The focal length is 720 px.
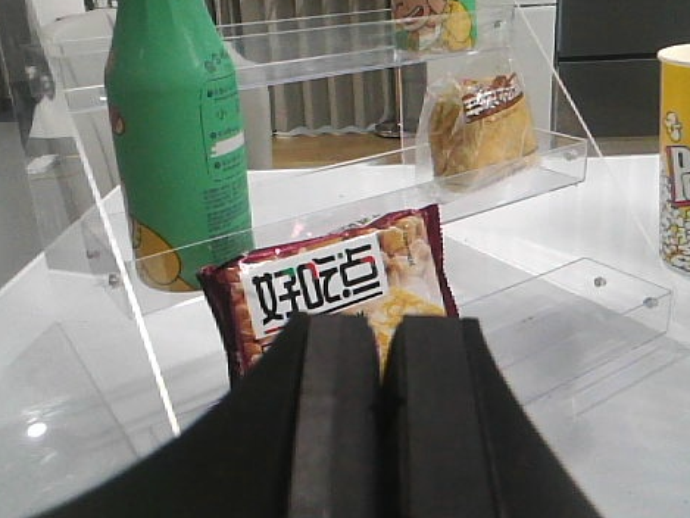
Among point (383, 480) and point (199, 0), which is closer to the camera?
point (383, 480)

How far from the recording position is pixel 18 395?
1.644 feet

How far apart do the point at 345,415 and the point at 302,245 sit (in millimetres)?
284

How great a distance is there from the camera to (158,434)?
0.449 metres

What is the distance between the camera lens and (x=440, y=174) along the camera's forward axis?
0.509 meters

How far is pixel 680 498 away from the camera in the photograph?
369 millimetres

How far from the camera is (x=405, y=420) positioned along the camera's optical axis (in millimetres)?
88

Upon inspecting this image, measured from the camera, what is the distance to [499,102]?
47.6cm

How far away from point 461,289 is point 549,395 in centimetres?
15.8

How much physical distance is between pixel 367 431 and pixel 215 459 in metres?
0.020

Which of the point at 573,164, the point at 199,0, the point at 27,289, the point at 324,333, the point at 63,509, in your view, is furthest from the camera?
the point at 27,289

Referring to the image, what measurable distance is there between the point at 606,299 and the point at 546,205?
0.731 ft

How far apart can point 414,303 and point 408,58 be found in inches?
7.96

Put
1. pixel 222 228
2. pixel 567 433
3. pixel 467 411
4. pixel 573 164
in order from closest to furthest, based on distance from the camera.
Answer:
pixel 467 411
pixel 222 228
pixel 567 433
pixel 573 164

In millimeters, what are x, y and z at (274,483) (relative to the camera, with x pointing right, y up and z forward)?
(-7, -22, 75)

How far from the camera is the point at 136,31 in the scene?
349 mm

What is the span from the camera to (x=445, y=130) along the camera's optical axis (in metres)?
0.497

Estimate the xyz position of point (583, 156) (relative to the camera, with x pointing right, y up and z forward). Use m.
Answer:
(0.180, 0.077, 0.534)

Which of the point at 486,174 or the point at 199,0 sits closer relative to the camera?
the point at 199,0

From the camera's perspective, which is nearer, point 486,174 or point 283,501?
point 283,501

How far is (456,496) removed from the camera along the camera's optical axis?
0.075 m

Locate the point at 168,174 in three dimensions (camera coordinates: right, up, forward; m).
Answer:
(-0.089, 0.043, 0.368)

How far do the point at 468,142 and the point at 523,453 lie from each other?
0.413m
